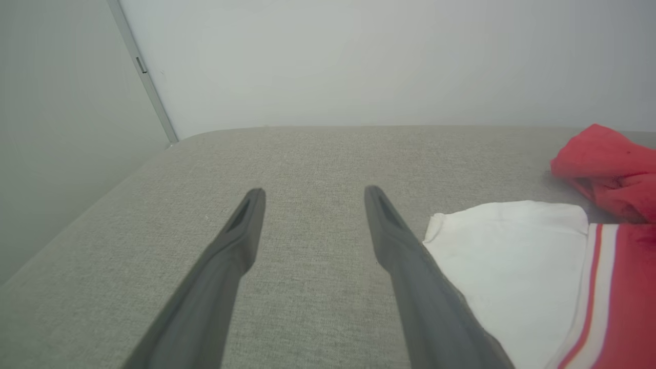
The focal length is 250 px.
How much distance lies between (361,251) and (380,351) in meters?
0.073

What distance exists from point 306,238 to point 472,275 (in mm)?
135

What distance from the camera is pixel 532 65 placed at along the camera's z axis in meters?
0.497

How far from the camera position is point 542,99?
0.528 m

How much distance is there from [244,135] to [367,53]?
31.2cm

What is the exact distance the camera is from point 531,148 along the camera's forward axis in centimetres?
32.8

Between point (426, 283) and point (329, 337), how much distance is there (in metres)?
0.130

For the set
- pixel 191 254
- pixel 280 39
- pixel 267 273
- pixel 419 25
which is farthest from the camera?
pixel 280 39

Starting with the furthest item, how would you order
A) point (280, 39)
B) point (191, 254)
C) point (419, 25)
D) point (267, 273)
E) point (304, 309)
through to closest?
point (280, 39)
point (419, 25)
point (191, 254)
point (267, 273)
point (304, 309)

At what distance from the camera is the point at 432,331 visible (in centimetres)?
5.4

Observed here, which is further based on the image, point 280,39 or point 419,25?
point 280,39

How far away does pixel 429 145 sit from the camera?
0.356 meters

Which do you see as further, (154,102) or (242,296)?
(154,102)

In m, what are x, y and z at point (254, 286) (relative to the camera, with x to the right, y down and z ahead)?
(-0.056, 0.086, 0.194)

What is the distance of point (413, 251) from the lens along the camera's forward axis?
7.1cm

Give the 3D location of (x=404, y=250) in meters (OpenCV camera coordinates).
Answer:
(0.022, 0.022, 0.072)

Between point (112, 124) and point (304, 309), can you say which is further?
point (112, 124)

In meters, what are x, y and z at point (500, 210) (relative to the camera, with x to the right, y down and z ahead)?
(0.158, 0.032, 0.226)

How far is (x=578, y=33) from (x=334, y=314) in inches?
26.32

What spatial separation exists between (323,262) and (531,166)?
272 mm

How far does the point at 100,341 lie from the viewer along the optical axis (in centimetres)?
17.0

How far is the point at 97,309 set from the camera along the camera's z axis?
18.9 centimetres

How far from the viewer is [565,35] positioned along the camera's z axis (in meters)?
0.458
